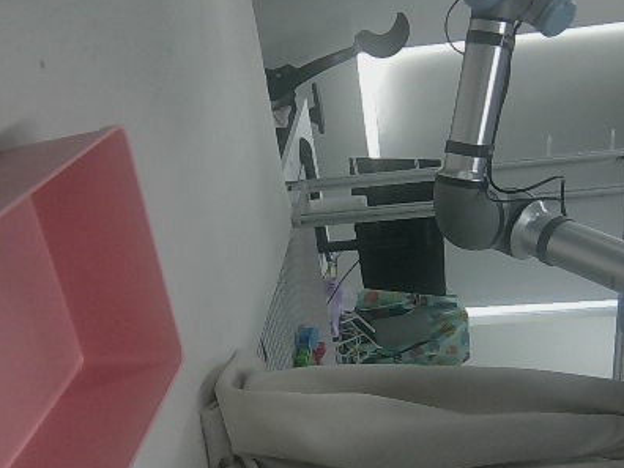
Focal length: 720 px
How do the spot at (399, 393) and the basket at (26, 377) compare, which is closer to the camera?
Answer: Pretty sure it's the basket at (26, 377).
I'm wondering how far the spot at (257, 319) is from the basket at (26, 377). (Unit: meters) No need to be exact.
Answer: My estimate is 0.8m.
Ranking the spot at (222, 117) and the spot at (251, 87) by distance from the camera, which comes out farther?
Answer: I'd go with the spot at (251, 87).
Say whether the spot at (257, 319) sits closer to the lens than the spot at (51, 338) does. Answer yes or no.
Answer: no
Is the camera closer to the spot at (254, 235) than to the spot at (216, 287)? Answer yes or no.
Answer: no
